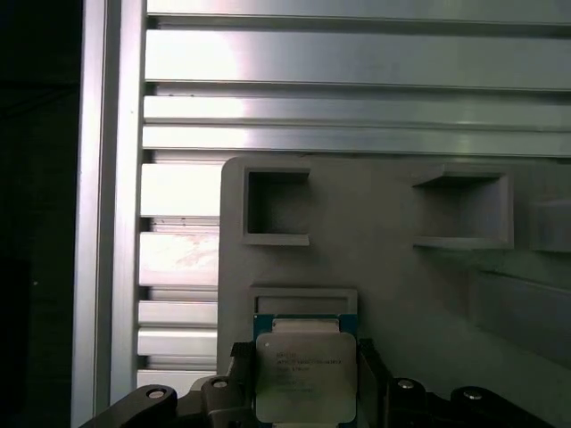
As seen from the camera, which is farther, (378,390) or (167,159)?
(167,159)

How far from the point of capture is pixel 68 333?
103.8cm

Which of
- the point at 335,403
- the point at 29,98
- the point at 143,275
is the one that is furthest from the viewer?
the point at 29,98

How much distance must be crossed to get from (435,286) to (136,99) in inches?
8.01

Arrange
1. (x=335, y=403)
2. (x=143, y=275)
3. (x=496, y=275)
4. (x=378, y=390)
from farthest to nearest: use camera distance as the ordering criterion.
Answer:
(x=143, y=275) → (x=496, y=275) → (x=335, y=403) → (x=378, y=390)

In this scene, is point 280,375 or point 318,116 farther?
point 318,116

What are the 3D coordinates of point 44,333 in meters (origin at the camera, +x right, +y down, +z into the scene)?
(-0.710, 0.342, 1.038)

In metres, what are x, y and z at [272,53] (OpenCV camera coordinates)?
(-0.007, -0.097, 0.209)

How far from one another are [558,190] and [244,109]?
0.616ft

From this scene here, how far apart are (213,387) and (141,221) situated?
0.126m

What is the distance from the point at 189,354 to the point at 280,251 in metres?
0.080

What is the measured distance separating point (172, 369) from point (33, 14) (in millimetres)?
1293

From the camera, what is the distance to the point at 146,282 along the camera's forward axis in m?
0.205

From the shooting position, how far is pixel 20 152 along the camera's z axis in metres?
1.057

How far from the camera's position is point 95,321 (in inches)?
8.03

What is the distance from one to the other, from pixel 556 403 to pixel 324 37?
0.248 meters

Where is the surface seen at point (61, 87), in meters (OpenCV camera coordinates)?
(-0.669, -0.391, 1.053)

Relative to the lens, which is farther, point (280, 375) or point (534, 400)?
point (534, 400)

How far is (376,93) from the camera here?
209 mm

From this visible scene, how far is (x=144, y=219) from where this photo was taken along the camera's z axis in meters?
0.208

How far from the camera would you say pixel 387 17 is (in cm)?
20.9

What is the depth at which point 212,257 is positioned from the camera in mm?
206

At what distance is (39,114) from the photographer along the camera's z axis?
1058mm
